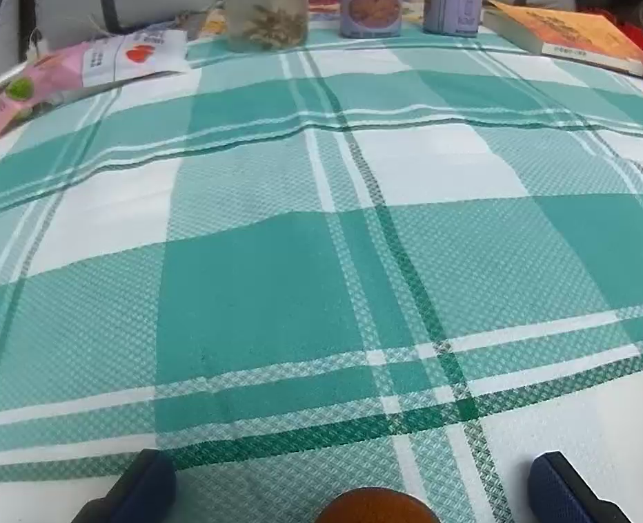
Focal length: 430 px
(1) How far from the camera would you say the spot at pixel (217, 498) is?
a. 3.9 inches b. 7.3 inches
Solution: a
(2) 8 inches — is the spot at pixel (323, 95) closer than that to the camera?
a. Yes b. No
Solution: b
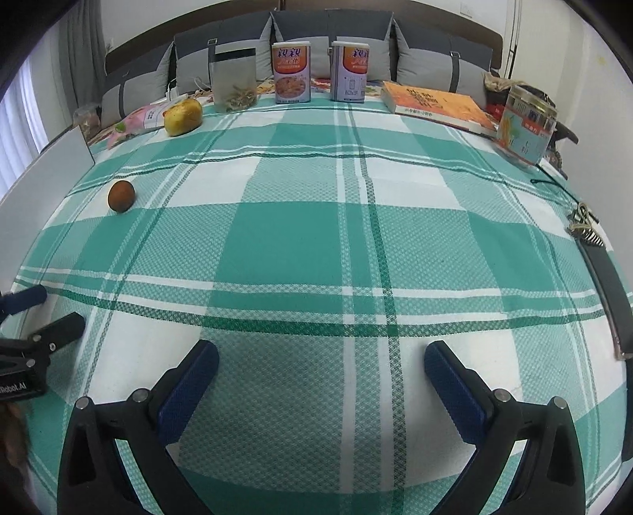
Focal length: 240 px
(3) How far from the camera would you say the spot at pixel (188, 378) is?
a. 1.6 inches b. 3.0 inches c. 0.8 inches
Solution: b
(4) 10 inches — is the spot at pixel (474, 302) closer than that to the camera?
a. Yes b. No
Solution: a
